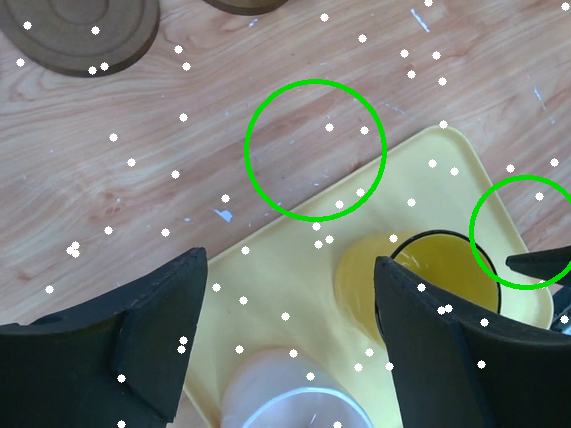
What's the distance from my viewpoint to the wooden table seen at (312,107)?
29.2 cm
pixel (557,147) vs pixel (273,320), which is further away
Pixel (557,147)
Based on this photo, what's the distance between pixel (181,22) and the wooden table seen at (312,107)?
12.2 cm
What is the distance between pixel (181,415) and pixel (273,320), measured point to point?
9.6 cm
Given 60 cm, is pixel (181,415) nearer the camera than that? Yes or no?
Yes
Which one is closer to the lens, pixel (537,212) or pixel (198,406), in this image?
Pixel (198,406)
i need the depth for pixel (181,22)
27.1 cm
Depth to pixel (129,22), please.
25.3 cm
